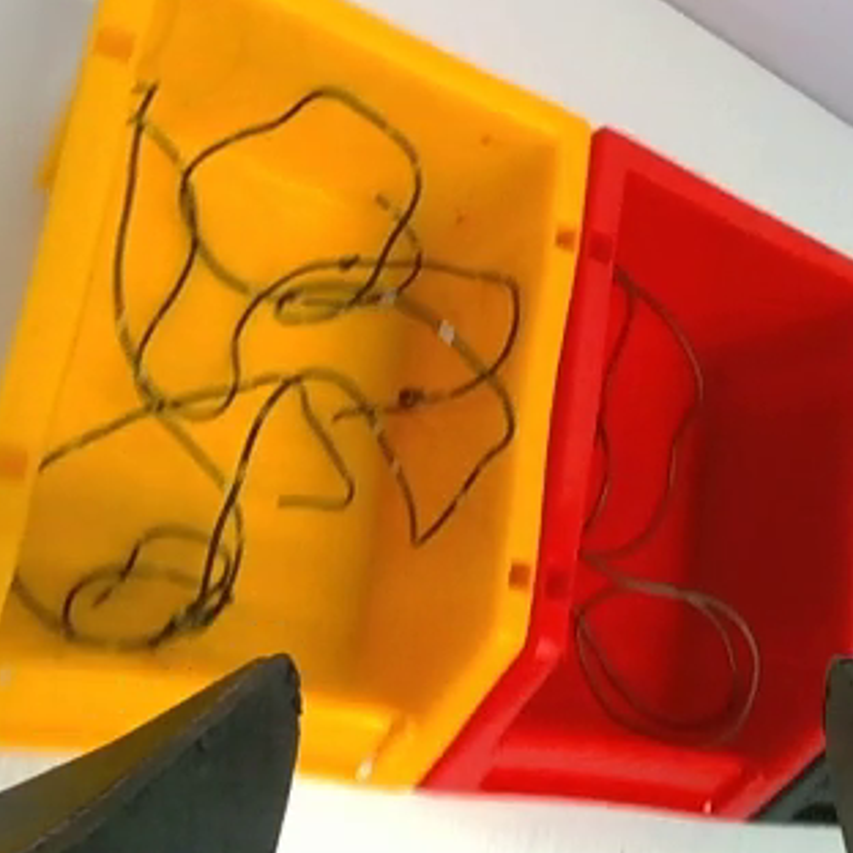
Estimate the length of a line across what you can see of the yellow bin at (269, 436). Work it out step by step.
Actual size ≈ 11.7 cm
Edges: (24, 314), (546, 434)
Size in pixels = √((546 − 24)² + (434 − 314)²) = 536 px
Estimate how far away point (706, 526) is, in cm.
37.7
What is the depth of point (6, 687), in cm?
22.3
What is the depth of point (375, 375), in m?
0.316
